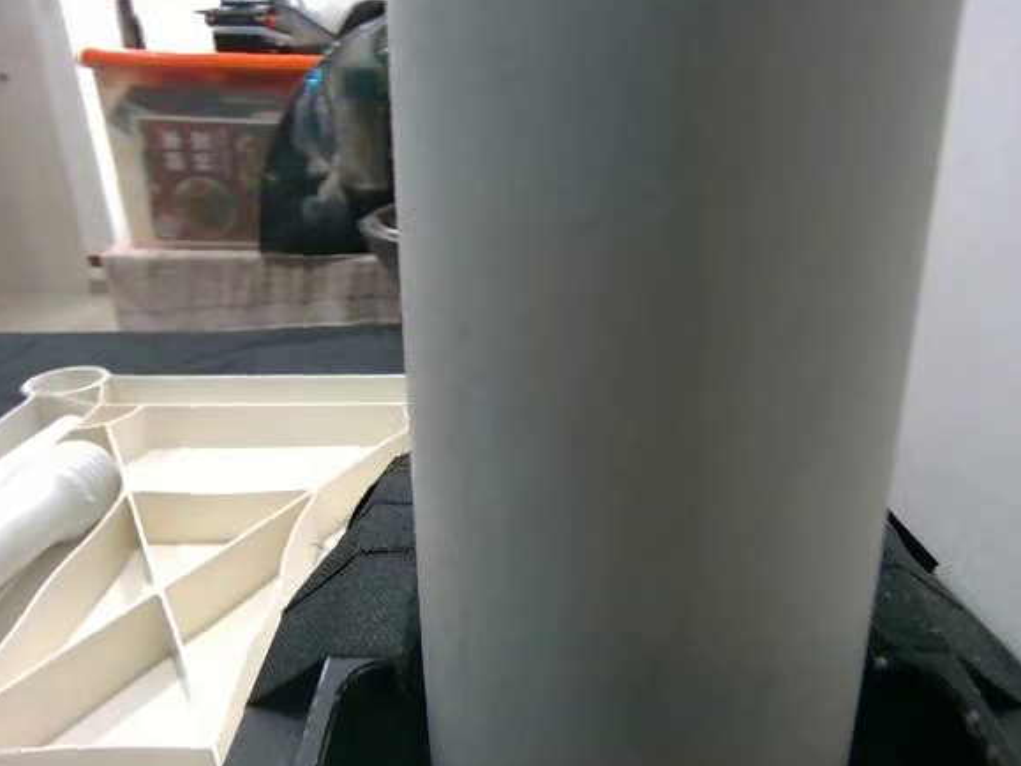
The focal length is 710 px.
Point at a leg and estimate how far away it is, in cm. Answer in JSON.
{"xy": [651, 359], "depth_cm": 5.0}
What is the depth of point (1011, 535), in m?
0.348
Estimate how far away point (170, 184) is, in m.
0.973
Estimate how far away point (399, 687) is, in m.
0.060
